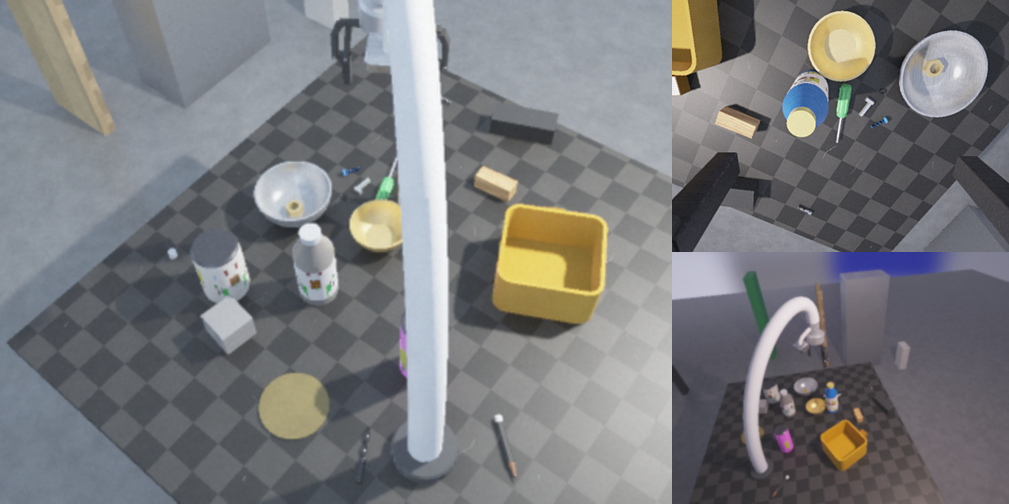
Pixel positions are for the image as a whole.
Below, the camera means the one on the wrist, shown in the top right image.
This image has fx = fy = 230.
Prompt: From where this photo was taken, how far away is the bolt at (x=881, y=122)?
A. 426 millimetres
B. 764 millimetres
Response: A

Prompt: From where this photo was taken, how far away is the block at (x=738, y=122)?
A. 226 millimetres
B. 76 millimetres
C. 131 millimetres
D. 389 millimetres
Response: D

Prompt: From where this photo was taken, how far away is the nut at (x=937, y=70)?
A. 391 millimetres
B. 806 millimetres
Response: A

Prompt: From where this photo was taken, how far away is the screwdriver at (x=843, y=103)?
A. 765 millimetres
B. 398 millimetres
Response: B

Prompt: From where this photo was taken, how far away is the hex key at (x=866, y=106)?
A. 414 millimetres
B. 204 millimetres
C. 840 millimetres
Response: A

Prompt: From where this photo was taken, how far away is the bowl at (x=841, y=46)?
A. 546 millimetres
B. 177 millimetres
C. 257 millimetres
D. 375 millimetres
Response: D

Prompt: i need the depth for the bottle at (x=805, y=102)
A. 261 millimetres
B. 125 millimetres
C. 180 millimetres
Response: A

